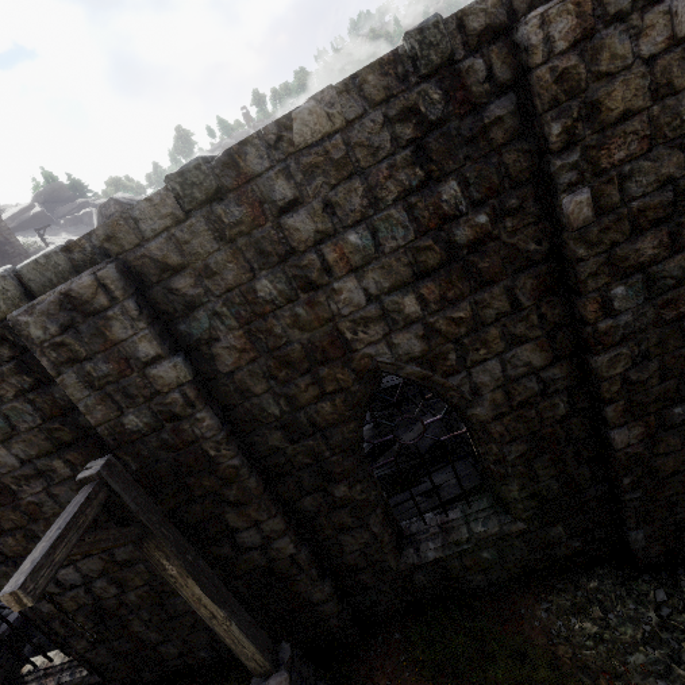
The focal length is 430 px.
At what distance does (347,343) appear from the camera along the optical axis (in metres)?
5.03

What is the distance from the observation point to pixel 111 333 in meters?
4.64

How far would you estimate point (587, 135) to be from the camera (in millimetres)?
3930

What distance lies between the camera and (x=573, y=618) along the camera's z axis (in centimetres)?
574

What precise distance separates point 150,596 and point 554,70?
27.3 ft

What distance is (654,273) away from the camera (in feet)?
14.4

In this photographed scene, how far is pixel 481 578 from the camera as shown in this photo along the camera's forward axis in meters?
6.42

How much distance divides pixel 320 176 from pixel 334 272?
0.95 metres

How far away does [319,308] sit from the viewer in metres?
4.87

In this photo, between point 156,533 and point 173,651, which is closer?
point 156,533

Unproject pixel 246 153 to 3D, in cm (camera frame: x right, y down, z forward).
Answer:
(-91, -180, 427)

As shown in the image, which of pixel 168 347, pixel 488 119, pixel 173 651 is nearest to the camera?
pixel 488 119

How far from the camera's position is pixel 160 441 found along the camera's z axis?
5.15m

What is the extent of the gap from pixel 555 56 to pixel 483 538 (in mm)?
5793

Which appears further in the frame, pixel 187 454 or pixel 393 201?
pixel 187 454

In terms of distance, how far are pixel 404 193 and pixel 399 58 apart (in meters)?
1.12

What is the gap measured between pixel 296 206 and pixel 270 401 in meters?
2.32

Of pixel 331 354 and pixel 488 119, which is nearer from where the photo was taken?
pixel 488 119

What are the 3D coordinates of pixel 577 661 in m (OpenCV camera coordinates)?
(3.05, 4.13, 5.27)

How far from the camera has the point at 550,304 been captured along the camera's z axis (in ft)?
15.8

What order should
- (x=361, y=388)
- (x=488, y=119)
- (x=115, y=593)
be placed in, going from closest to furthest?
(x=488, y=119) → (x=361, y=388) → (x=115, y=593)

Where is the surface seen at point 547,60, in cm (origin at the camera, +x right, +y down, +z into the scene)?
(173, -237, 373)

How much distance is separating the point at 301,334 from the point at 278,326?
274mm
